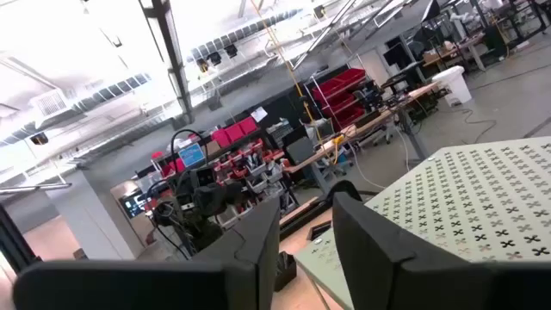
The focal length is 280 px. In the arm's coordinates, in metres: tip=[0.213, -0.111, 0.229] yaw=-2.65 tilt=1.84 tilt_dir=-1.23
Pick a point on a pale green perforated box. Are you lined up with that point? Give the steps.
Pale green perforated box: at (482, 214)
Going straight down, the gripper lands: below the image
Gap right in the image ≈ 0.104 m
Gap up in the image ≈ 0.084 m
Image right, in the arm's axes = (cos(yaw), sin(yaw)) = (cos(-2.65), sin(-2.65)) = (-0.882, -0.472)
Image up, in the arm's axes = (-sin(yaw), cos(yaw)) = (0.472, -0.882)
Move = gap right · image right + gap up · image up = 0.104 · (-0.882, -0.472) + 0.084 · (0.472, -0.882) = (-0.052, -0.123) m
Target = tip + move = (0.213, -0.111) + (-0.052, -0.123) = (0.161, -0.234) m
Length of the move = √((-0.052)² + (-0.123)²) = 0.134 m
Lined up (within 0.02 m)? 0.134 ≥ 0.02, so no
